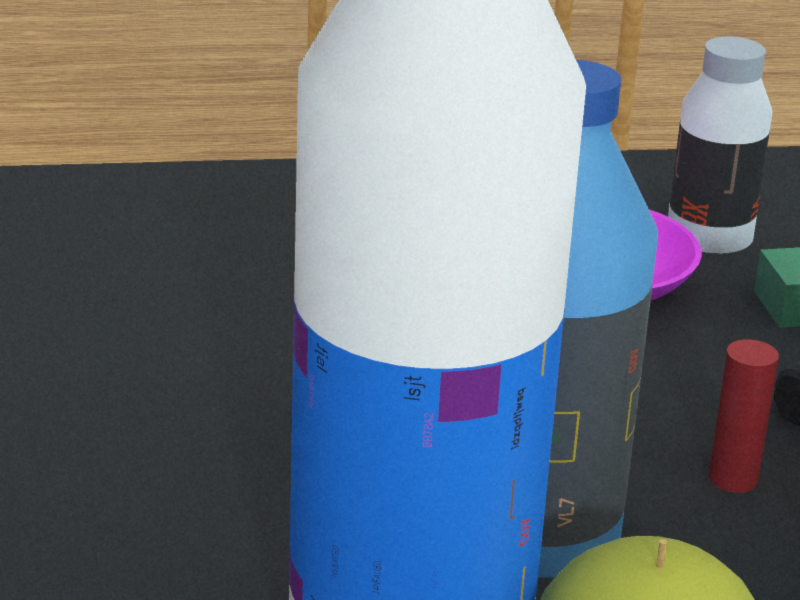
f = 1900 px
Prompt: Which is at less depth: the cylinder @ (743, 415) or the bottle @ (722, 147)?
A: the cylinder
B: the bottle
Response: A

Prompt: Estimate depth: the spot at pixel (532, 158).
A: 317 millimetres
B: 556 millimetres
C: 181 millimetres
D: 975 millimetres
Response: B

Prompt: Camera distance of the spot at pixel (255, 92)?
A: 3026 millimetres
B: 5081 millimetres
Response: A

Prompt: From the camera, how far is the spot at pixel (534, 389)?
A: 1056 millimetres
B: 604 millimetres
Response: B

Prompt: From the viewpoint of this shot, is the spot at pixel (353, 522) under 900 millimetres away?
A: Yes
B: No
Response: A

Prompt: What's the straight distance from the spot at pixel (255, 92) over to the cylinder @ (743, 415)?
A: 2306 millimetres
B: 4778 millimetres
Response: A

